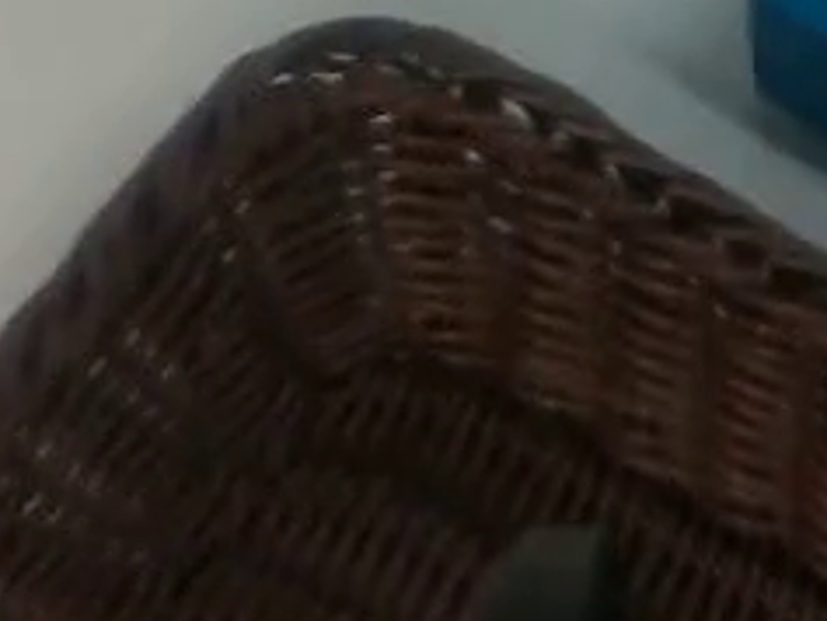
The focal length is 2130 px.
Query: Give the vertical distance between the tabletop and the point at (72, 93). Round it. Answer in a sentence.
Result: It's 0.00 m up.
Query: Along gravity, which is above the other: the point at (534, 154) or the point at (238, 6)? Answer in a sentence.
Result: The point at (534, 154) is higher.
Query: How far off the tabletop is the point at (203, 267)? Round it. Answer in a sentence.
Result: It's 0.06 m up.
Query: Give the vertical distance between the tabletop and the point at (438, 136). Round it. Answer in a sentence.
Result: It's 0.06 m up.
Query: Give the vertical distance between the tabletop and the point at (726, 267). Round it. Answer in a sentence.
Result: It's 0.06 m up.
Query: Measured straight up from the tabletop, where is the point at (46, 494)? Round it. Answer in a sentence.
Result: It's 0.05 m up.
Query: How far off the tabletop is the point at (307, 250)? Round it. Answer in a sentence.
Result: It's 0.04 m up.
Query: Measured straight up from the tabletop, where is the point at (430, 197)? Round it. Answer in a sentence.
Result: Its height is 0.05 m.
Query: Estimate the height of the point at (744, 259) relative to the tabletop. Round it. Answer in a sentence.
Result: Its height is 0.07 m.
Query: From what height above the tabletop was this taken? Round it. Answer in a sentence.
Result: It's 0.41 m up.
